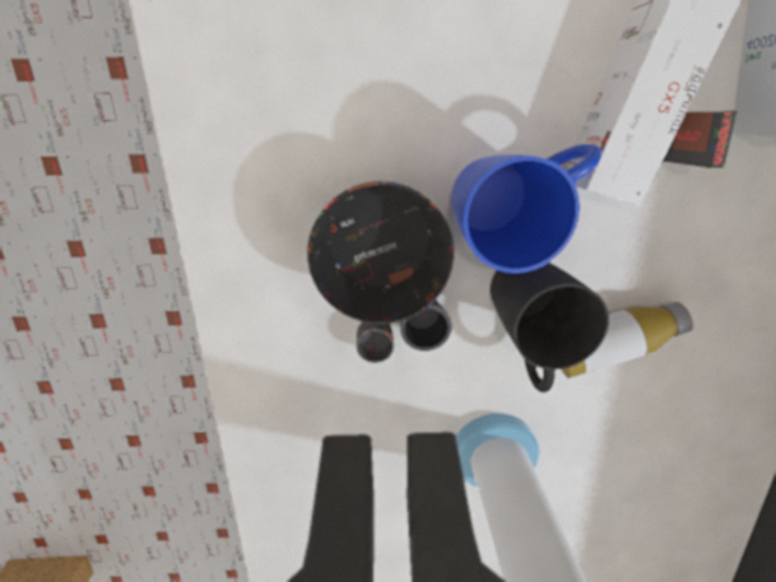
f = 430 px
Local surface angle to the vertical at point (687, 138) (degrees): 0
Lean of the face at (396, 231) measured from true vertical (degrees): 90
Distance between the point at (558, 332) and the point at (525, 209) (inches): 4.3
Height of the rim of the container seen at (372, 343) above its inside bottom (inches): 0.8
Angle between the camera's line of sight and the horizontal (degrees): 68
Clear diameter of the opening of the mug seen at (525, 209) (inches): 2.9
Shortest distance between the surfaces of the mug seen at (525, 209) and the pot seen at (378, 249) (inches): 0.3
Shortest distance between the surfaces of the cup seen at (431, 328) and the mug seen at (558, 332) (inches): 1.6
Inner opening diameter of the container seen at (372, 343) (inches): 1.3
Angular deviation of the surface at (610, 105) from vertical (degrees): 0
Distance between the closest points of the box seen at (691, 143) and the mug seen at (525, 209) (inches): 3.0
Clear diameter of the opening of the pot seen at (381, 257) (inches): 4.3
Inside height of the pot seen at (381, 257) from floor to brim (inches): 2.0
